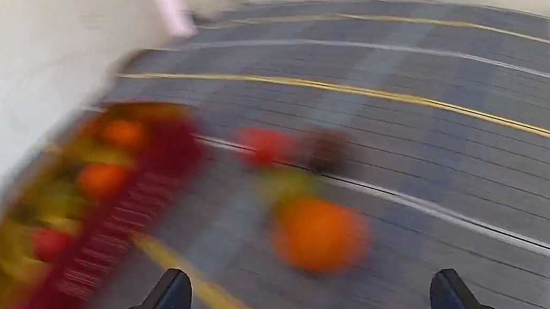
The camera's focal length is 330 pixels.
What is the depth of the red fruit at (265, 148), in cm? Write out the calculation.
Actual size ≈ 2.8 cm
Edges: (265, 128), (265, 166)
Size in the image = 166 - 128 = 38 px
Depth = focal length * actual size / size in the image = 330 * 2.8 / 38 = 24.3 cm
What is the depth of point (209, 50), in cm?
50.7
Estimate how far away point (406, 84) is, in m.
0.29
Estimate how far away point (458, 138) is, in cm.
22.4
